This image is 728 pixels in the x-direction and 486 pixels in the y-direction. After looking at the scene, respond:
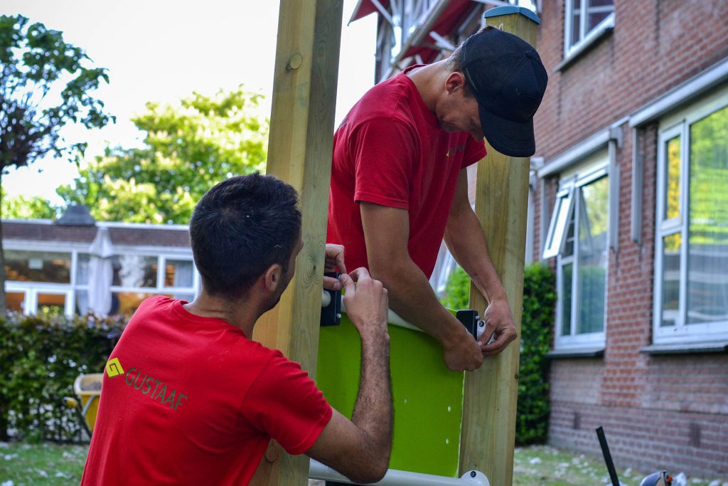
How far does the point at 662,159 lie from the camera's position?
9055 millimetres

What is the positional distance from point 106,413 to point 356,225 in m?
0.93

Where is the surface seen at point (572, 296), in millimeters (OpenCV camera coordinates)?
(2674, 683, 11500)

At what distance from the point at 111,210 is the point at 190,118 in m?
5.82

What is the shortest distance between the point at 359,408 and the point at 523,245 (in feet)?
3.67

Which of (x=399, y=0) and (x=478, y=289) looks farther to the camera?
(x=399, y=0)

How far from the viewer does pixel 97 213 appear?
130 feet

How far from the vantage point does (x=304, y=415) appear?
1.90 meters

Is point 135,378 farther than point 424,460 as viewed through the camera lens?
No

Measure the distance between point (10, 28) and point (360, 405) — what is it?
250 inches

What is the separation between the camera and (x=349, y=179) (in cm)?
261

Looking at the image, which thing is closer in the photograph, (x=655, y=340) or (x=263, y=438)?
(x=263, y=438)

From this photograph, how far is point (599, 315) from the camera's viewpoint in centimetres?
1078

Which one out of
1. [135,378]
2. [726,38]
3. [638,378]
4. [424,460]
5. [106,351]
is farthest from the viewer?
[106,351]

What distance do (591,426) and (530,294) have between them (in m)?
2.05

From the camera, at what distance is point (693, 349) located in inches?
311

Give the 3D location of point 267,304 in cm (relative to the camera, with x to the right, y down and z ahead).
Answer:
(-22, 14, 204)

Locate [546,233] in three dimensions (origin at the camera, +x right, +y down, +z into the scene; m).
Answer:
(2.52, -0.13, 12.39)

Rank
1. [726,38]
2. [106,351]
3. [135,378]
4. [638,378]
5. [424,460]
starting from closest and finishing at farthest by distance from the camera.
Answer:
[135,378] < [424,460] < [726,38] < [638,378] < [106,351]

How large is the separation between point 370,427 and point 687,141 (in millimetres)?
7366

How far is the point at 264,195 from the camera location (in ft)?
6.50

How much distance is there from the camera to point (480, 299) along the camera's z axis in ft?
9.45

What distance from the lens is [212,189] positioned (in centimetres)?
201
